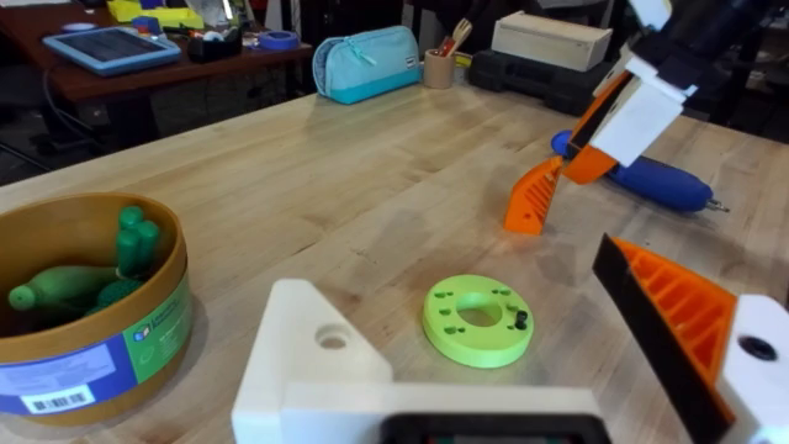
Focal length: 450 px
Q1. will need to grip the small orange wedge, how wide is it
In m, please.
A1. 0.04

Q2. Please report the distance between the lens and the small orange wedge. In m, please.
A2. 0.47

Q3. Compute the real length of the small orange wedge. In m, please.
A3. 0.08

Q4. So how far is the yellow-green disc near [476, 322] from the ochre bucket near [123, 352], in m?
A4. 0.25

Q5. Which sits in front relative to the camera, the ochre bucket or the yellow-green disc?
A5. ochre bucket

